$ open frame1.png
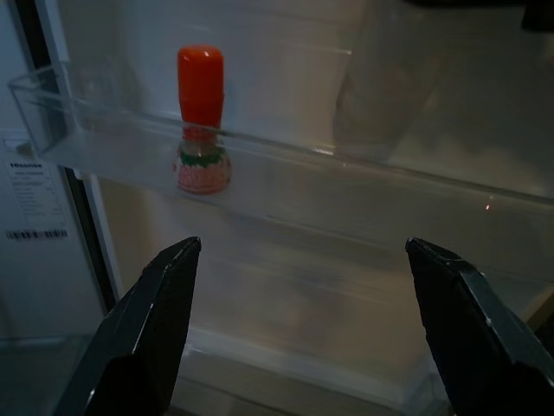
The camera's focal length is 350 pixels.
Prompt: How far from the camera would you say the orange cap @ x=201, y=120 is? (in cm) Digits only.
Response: 21.9

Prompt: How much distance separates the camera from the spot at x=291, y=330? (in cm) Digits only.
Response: 48.2

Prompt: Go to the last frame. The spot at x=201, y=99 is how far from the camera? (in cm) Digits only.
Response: 20.9

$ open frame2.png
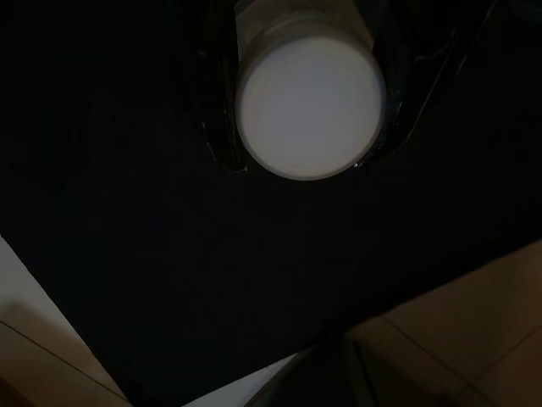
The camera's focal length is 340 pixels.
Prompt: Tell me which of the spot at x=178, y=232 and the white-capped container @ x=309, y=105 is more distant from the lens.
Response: spot at x=178, y=232

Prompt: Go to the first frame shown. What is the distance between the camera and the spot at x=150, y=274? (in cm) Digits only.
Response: 8.2

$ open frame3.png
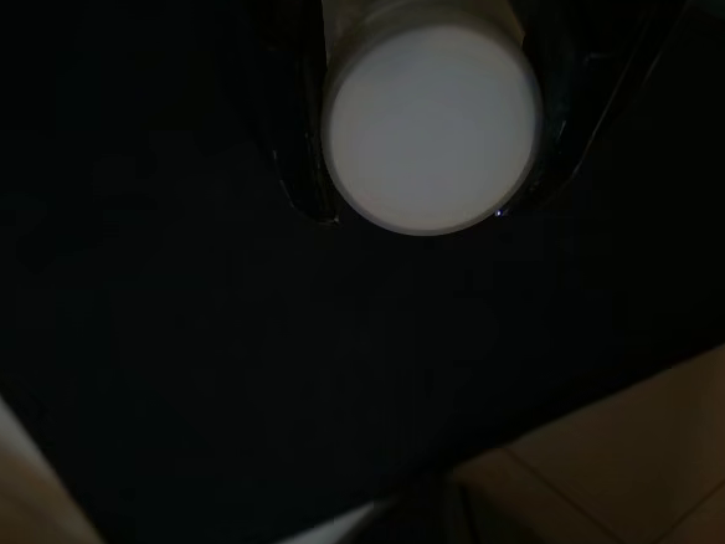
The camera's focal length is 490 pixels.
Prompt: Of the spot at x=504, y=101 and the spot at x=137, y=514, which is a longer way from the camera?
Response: spot at x=137, y=514

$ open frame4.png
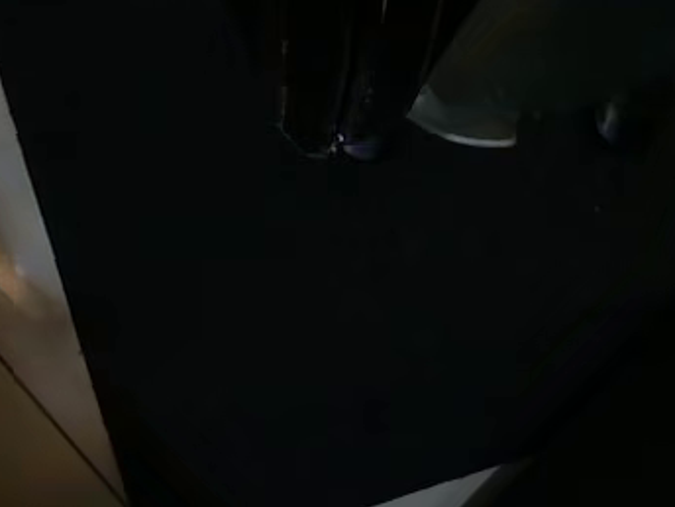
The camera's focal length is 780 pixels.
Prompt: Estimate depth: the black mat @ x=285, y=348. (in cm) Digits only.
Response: 63.6

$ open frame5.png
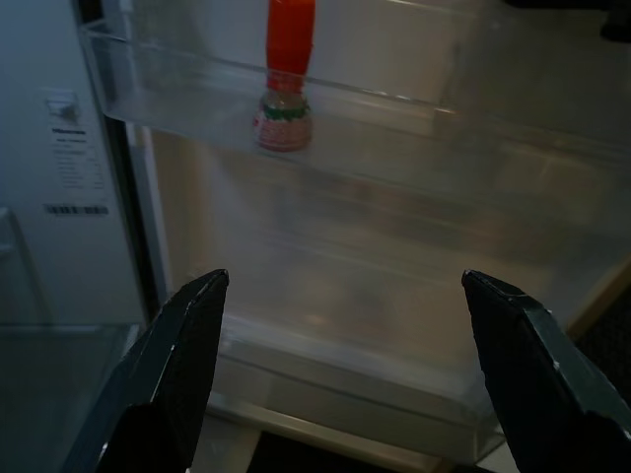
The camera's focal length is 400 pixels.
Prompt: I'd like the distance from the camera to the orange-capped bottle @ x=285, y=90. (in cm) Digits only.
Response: 24.3

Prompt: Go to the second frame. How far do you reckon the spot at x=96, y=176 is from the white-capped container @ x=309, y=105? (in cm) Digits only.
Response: 70.9

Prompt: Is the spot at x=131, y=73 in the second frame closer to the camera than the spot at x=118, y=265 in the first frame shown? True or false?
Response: False

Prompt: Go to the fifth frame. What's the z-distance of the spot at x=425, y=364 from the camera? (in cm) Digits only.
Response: 49.6

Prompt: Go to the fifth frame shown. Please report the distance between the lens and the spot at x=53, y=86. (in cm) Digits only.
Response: 35.6

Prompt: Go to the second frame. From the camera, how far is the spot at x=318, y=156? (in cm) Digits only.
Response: 8.0

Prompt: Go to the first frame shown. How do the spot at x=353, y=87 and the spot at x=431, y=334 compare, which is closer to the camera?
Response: spot at x=431, y=334

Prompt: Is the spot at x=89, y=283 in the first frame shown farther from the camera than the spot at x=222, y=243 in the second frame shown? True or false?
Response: False

